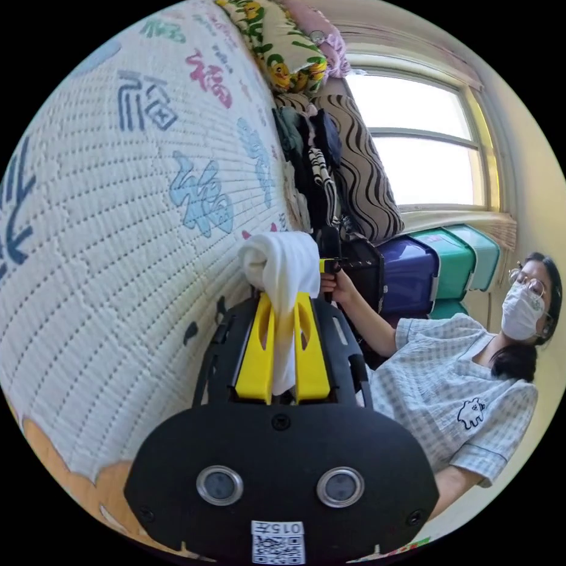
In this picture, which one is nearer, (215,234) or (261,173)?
(215,234)

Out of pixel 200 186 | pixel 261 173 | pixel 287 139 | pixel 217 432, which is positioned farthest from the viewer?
pixel 287 139

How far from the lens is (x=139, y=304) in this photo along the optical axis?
9.1 centimetres

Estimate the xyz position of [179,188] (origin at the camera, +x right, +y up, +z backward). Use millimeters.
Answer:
(-95, 87, -126)

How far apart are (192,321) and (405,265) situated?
1106 mm

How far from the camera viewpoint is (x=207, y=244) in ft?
0.54

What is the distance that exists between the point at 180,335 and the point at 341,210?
3.998 feet

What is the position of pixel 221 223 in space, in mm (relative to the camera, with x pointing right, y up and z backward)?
(-73, 70, -188)

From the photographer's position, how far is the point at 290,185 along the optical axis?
529 mm

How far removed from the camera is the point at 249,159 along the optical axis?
273mm

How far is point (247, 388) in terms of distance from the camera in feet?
0.20

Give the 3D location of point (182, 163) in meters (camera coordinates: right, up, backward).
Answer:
(-0.098, 0.116, -0.125)

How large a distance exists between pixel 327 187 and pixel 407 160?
169.8 cm

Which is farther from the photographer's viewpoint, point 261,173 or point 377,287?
point 377,287

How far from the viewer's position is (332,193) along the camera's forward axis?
552mm

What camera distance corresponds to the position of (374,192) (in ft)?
3.18

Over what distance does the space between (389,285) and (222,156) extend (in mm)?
1049

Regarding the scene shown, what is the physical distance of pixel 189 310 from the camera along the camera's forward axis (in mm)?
136

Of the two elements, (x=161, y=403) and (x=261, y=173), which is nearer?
(x=161, y=403)

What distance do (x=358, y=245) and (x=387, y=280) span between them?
0.989 feet

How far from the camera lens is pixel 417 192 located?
1.35m

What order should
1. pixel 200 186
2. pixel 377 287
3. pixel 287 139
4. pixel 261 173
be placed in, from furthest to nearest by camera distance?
pixel 377 287 → pixel 287 139 → pixel 261 173 → pixel 200 186

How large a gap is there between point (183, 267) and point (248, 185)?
204 mm
